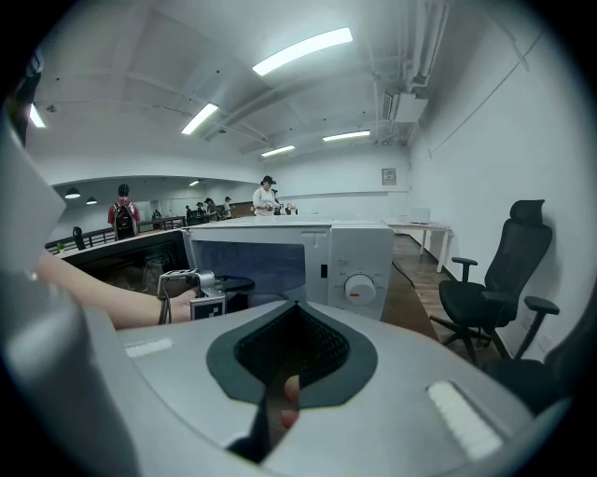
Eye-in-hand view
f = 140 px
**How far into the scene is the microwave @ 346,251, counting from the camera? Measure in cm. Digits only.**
17.5

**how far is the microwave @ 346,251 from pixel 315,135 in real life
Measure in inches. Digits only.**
180.7

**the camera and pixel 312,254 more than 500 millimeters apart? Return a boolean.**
False

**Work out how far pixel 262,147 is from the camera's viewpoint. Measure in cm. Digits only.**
433.2

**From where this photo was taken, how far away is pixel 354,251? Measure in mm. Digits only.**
172

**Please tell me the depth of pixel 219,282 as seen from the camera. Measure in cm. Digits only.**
23.9

